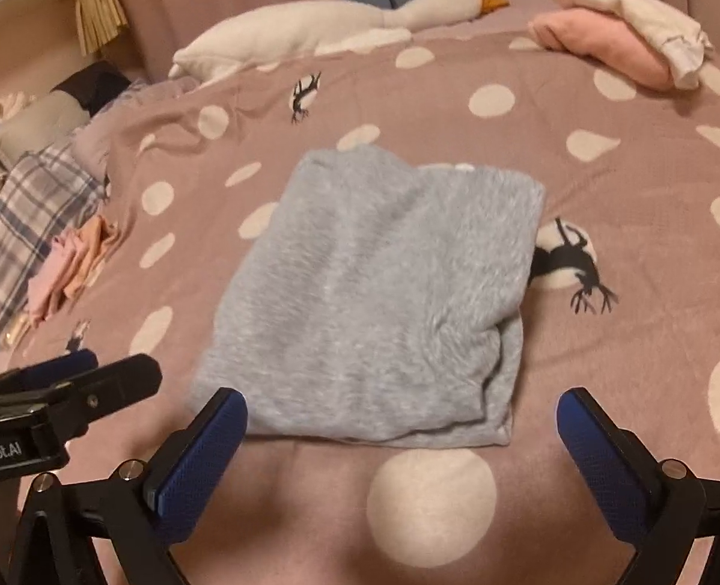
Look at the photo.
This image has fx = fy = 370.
Operator: What distance separates the grey fleece garment near <381, 305> from the camera (inches)? Digits only.
Robot: 8.7
Operator: Are the camera and the white goose plush near <333, 26> more than 10 inches apart?
Robot: Yes.
Operator: Which is nearer to us in this shot, the surface at <125, 365> or the surface at <168, 288>?
Robot: surface at <125, 365>
Operator: How far does the surface at <680, 49> lie from the point of view of this shot (inches)? Digits only.
Robot: 10.1
Operator: depth of the surface at <268, 127>
Give it in inches. Digits only.
Robot: 24.0
Operator: I'd like the distance from the camera to the surface at <679, 308>. Give it in inches. Digits only.
Robot: 6.9
Operator: Would the surface at <563, 101> be more than 10 inches from the camera in this shot?
Robot: Yes.
Operator: Tell me the distance between the camera and the surface at <250, 245>. Give it in inches. Digits only.
Robot: 15.9
